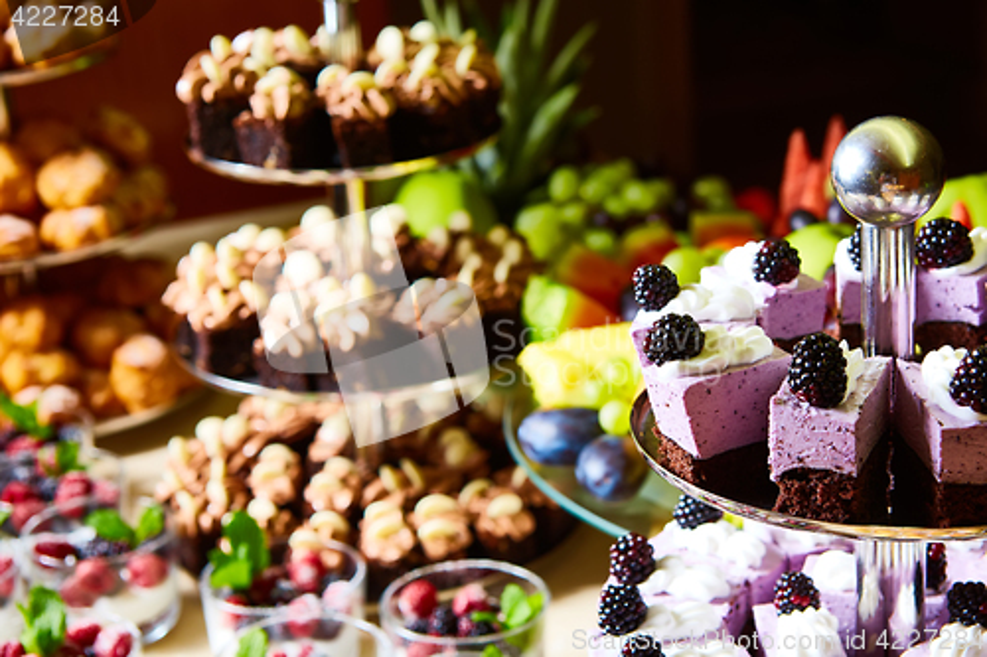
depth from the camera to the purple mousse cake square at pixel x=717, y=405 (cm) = 54.2
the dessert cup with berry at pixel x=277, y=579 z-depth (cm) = 71.1
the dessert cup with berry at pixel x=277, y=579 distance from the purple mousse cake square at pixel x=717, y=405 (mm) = 248
